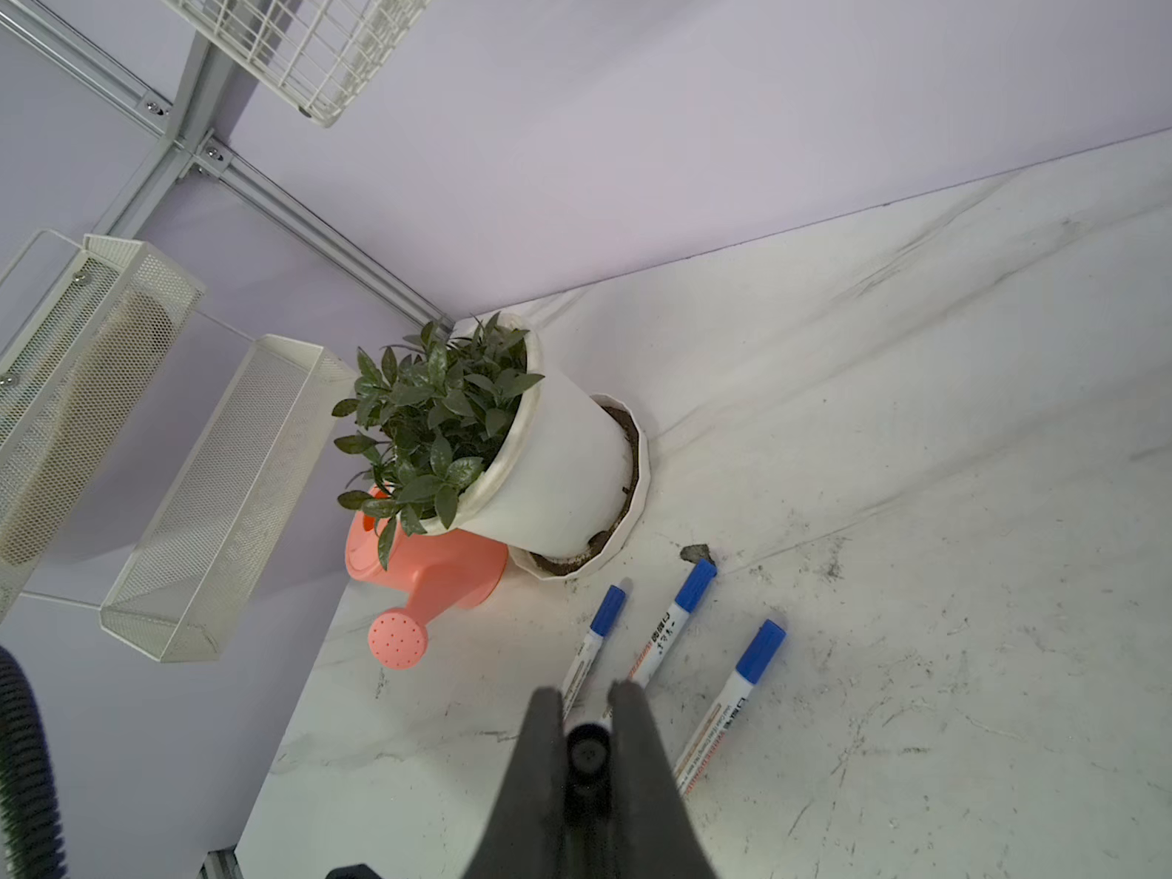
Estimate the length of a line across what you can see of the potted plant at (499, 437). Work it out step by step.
Real span ≈ 21.9 cm
Opposite edges: (335, 443), (626, 433)
Apparent span = √((626 - 335)² + (443 - 433)²) = 291 px
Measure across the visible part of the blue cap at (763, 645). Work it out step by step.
Real span ≈ 3.5 cm
Opposite edges: (744, 678), (776, 625)
Apparent span = √((776 - 744)² + (678 - 625)²) = 62 px
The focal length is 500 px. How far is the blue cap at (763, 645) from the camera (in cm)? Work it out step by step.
Depth = focal length × real span / apparent span = 500 × 3.5 / 62 = 28.2 cm
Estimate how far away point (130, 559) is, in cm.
54.4
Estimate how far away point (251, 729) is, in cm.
64.7
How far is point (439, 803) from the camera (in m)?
0.42
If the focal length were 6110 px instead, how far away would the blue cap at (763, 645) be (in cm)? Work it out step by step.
Depth = focal length × real span / apparent span = 6110 × 3.5 / 62 = 344.9 cm
